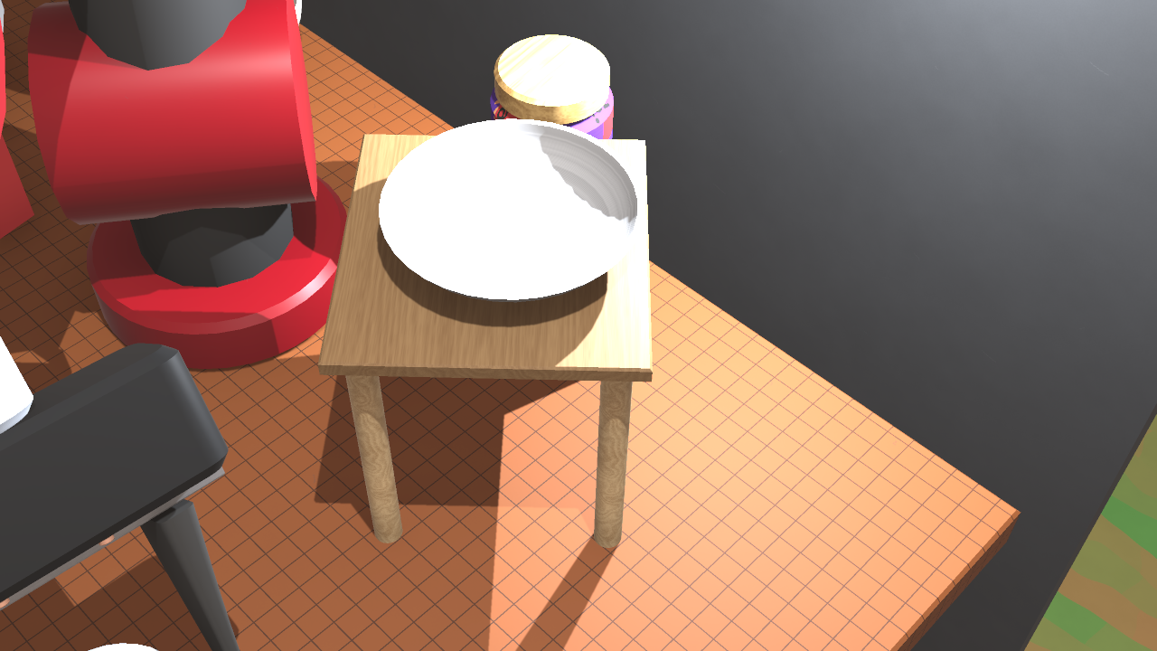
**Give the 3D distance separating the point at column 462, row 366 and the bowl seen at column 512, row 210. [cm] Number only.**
9

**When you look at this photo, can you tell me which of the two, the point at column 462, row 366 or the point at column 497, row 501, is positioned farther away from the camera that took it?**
point at column 497, row 501

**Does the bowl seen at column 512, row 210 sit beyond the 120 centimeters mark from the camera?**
No

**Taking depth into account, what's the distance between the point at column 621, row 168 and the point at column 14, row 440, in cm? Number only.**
27

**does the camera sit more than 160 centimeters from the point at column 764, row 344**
No

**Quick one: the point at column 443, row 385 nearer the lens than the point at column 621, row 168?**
No

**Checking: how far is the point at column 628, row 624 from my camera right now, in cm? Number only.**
58

